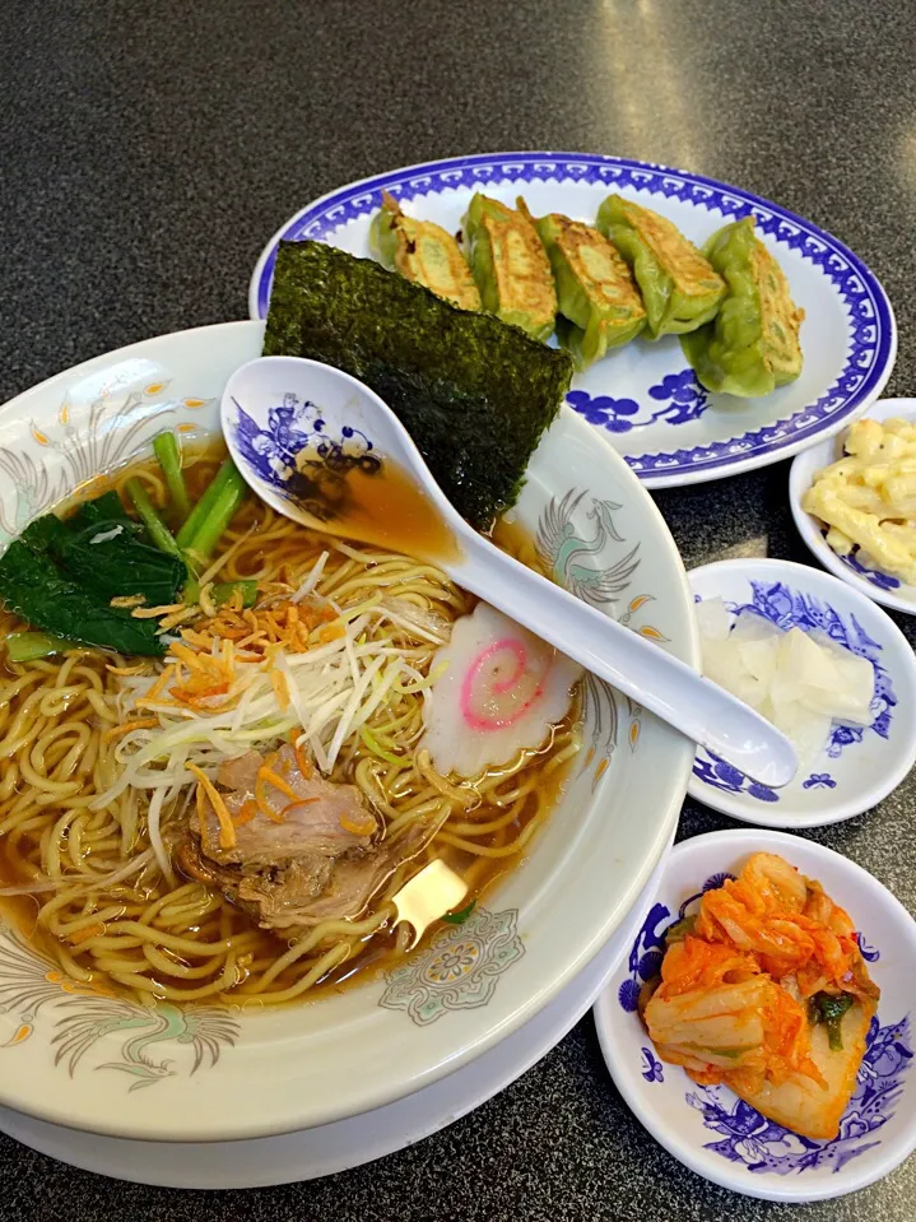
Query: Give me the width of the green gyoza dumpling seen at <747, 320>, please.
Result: About 4.4 cm
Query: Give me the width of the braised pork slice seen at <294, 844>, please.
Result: About 4.4 cm
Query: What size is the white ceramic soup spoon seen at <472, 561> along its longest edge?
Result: About 19.0 cm
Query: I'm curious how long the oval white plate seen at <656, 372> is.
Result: About 21.1 cm
